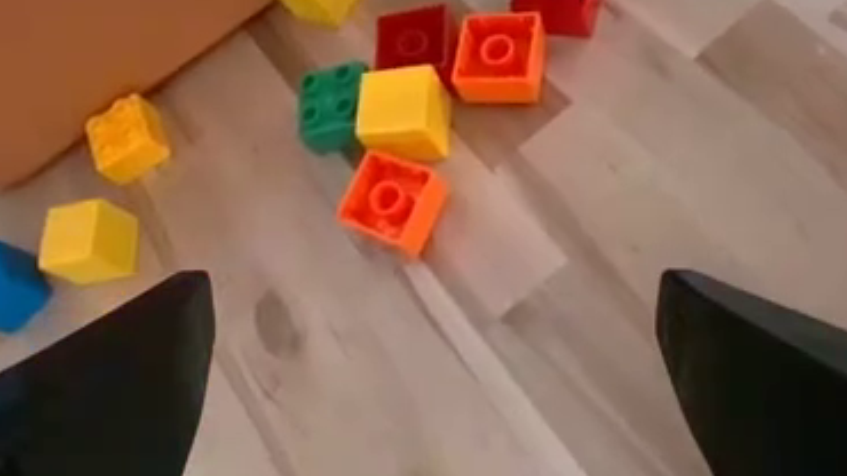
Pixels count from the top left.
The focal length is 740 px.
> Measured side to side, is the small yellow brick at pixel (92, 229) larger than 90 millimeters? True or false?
false
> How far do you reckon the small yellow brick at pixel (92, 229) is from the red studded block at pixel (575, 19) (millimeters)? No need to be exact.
227
